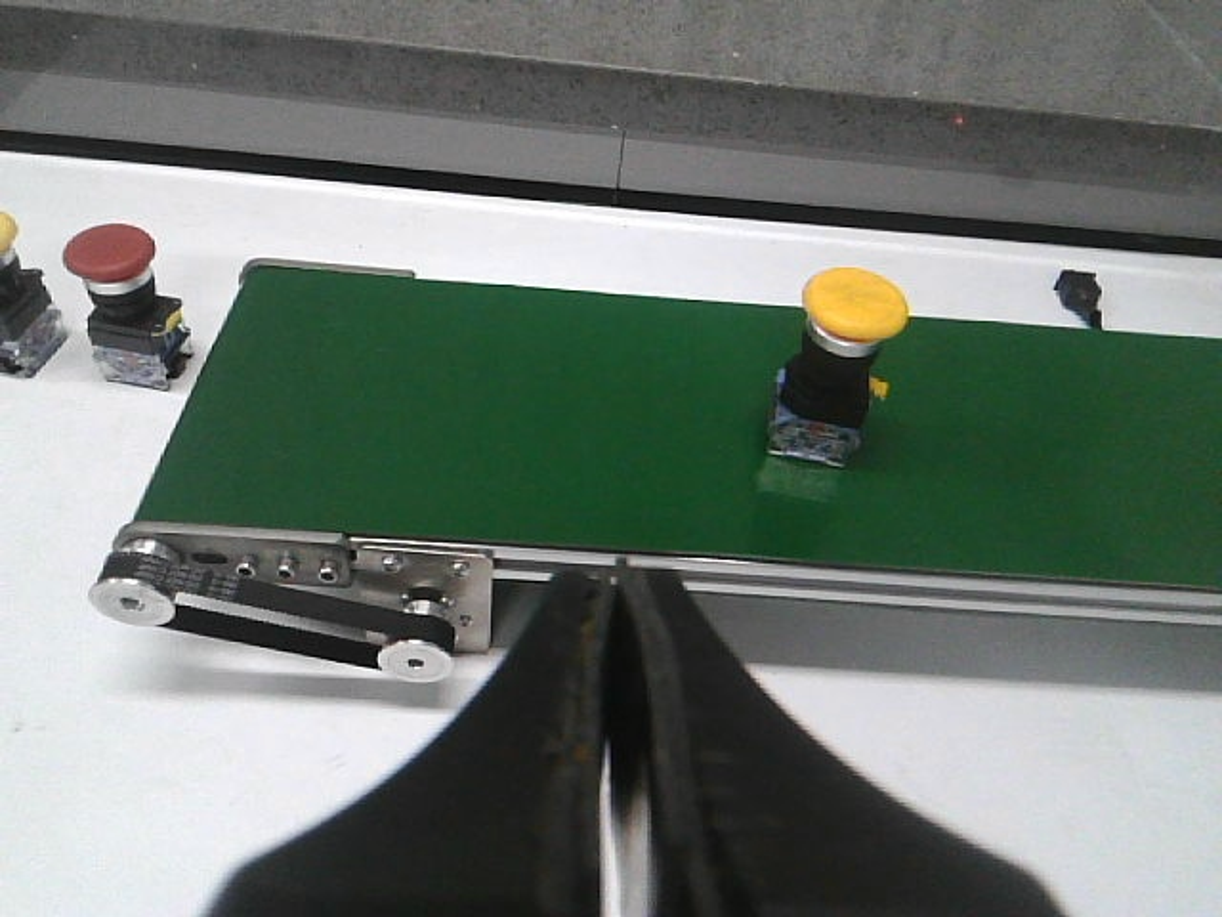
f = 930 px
[request] Which direction, left or right from the camera's perspective, does the red button near <111, 253> travel if someone pushes it directly away from the yellow cap near <854, 304>?
[reply] left
[request] If the arm on the image's left takes whichever of the two is further left, which does it take, the red button near <111, 253> or the yellow cap near <854, 304>?
[reply] the red button
